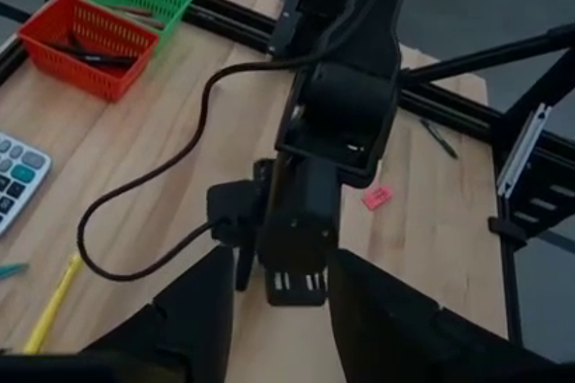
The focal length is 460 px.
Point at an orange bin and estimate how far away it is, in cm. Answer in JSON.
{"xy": [111, 35], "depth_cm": 65.1}
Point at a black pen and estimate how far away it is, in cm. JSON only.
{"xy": [429, 126], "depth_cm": 76.5}
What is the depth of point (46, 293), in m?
0.458
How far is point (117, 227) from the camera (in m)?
0.518
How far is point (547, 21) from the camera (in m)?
3.132
